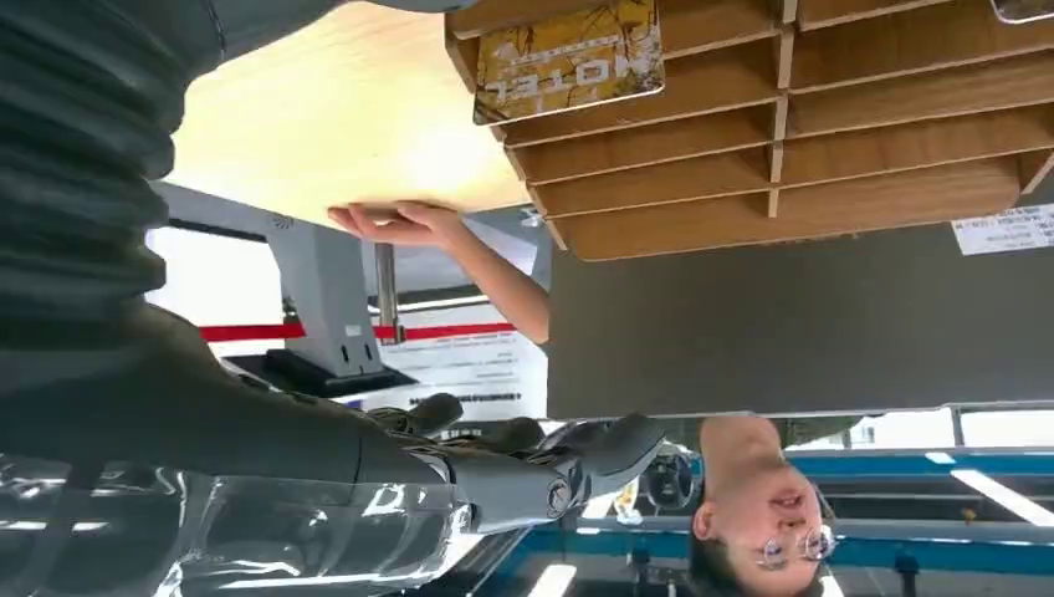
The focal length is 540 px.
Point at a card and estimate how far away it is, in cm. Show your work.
Position in the image: (569, 56)
Edges: (473, 80), (661, 41)
Size in pixels = √((661 − 473)² + (80 − 41)²) = 192 px
True size ≈ 5.5 cm
Distance = focal length × true size / size in pixels = 540 × 5.5 / 192 = 15.5 cm
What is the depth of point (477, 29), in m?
0.166
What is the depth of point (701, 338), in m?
0.343
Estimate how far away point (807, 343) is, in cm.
32.6
